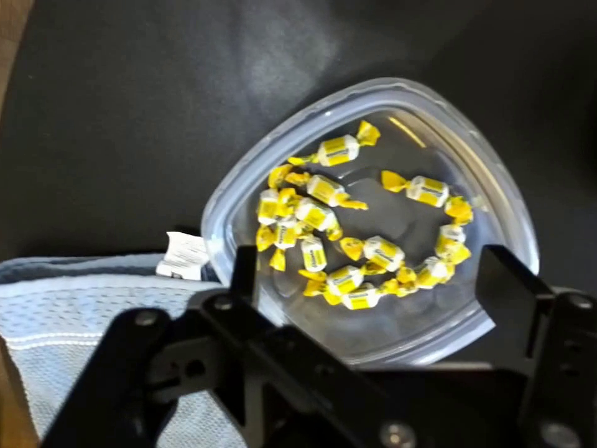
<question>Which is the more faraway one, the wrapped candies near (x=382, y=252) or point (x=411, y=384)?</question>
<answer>It's the wrapped candies near (x=382, y=252).</answer>
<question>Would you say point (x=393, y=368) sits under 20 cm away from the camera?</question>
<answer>yes</answer>
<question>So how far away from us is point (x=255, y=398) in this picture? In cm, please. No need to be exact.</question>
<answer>I'd say 10 cm.</answer>
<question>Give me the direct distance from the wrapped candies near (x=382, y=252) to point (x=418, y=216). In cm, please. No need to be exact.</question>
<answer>Roughly 3 cm.</answer>
